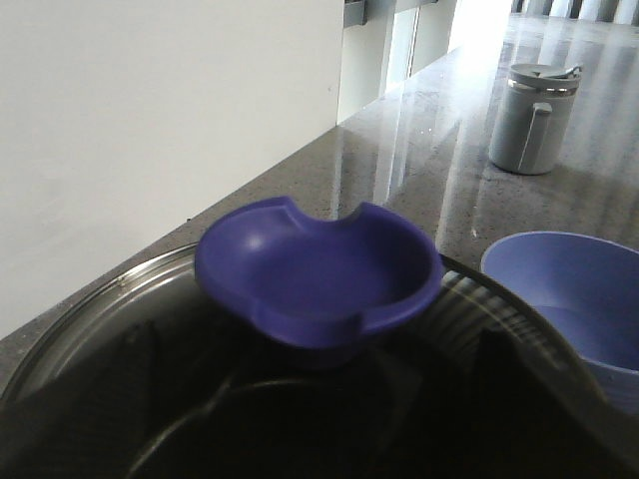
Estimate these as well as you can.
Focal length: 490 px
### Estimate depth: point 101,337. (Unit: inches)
Estimated at 6.4 inches.

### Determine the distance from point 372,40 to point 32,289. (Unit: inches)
About 56.2 inches, straight-line.

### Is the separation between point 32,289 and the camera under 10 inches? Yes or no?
no

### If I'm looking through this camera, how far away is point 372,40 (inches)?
It's 62.3 inches away.

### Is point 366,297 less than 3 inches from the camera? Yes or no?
no

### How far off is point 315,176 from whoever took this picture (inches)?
That's 23.5 inches.

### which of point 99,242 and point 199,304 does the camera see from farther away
Point 99,242 is deeper.

